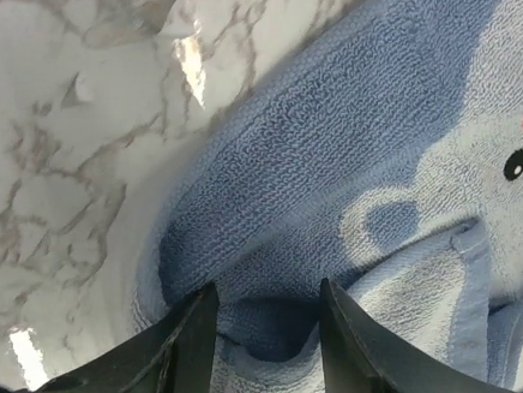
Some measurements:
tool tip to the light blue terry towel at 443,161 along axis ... 3.8 cm
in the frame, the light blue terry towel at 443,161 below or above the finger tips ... above
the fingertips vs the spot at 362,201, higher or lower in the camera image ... lower
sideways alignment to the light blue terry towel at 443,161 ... 6.0 cm to the right
